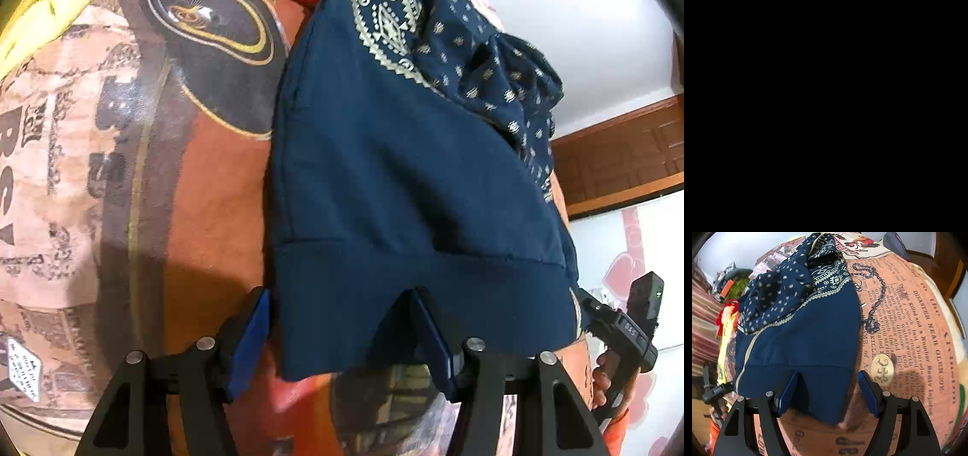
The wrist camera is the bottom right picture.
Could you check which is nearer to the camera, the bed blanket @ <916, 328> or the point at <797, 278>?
the bed blanket @ <916, 328>
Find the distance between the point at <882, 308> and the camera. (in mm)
approx. 152 mm
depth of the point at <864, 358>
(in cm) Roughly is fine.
approx. 13 cm
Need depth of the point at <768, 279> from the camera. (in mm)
approx. 194 mm
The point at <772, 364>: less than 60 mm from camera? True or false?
false
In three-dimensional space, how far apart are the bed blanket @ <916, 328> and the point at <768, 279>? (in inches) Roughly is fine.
approx. 13 in
